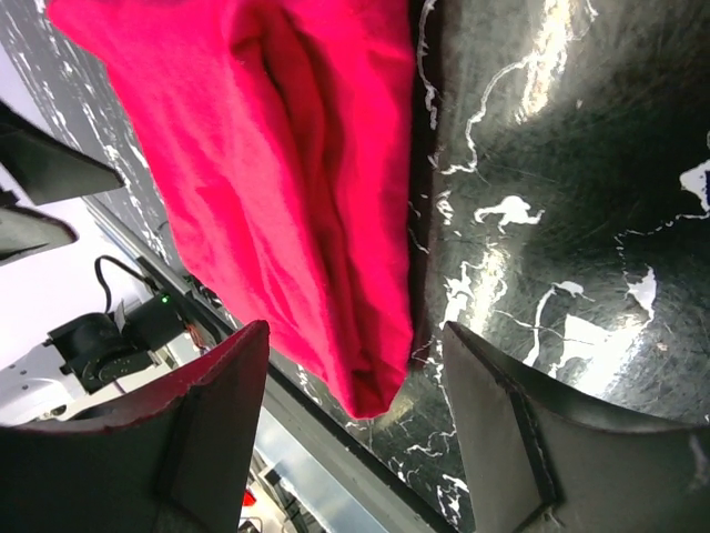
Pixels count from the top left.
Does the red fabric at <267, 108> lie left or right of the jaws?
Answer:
It's left for the red fabric at <267, 108>.
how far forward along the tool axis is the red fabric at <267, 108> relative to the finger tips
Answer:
Estimated 0.041 m.
